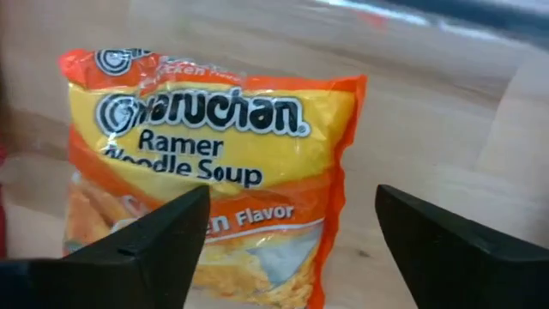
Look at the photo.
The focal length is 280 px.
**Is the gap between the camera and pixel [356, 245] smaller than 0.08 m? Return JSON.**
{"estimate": false}

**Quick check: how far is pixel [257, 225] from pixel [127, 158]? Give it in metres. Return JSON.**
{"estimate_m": 0.059}

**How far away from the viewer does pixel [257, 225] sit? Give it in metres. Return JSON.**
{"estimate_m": 0.115}

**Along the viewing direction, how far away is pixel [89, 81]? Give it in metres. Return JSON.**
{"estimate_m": 0.117}

